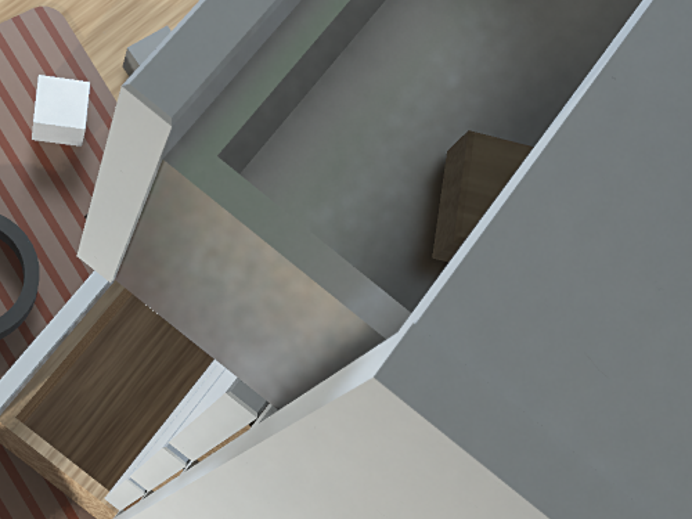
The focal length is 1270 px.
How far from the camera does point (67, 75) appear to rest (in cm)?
97.7

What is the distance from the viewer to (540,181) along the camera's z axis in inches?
9.38

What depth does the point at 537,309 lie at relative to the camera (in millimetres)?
232

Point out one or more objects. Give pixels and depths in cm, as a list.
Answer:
- block (60,111): 92.9 cm

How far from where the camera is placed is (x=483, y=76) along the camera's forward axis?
0.40 m

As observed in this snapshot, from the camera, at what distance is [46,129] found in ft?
3.06

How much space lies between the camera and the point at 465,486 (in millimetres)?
236

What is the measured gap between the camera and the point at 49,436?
890mm
